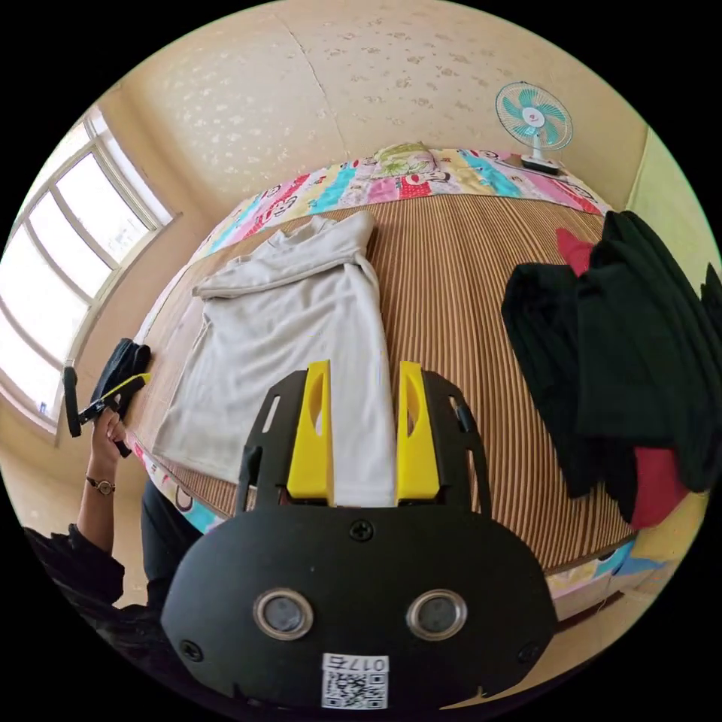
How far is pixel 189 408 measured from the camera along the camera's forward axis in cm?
34.4

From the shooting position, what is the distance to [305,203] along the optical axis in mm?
689

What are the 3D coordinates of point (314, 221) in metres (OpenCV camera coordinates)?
(-0.130, -0.422, 0.515)

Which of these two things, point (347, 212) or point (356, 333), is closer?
point (356, 333)

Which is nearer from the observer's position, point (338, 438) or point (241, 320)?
point (338, 438)

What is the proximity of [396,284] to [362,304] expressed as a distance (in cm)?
7.5

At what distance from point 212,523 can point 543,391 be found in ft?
1.65

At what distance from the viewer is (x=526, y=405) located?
8.20 inches

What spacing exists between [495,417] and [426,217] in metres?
0.48

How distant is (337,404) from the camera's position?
0.911 ft

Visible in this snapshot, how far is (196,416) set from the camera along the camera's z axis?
32.9 centimetres

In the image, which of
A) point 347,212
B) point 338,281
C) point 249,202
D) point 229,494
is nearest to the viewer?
point 229,494

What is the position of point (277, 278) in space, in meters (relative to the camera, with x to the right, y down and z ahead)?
(-0.182, -0.197, 0.422)

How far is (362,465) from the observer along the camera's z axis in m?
0.23

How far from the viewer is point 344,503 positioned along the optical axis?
0.21 metres

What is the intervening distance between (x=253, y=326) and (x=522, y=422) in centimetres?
47.4

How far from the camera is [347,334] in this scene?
1.052 ft

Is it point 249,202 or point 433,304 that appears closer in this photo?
point 433,304

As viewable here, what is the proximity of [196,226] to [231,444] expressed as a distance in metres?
1.99

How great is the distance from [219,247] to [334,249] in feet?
2.61

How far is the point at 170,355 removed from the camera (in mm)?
484

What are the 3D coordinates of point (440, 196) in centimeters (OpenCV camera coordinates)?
(23.4, -49.6, 46.4)

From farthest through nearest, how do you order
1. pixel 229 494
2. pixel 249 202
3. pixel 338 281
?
pixel 249 202
pixel 338 281
pixel 229 494
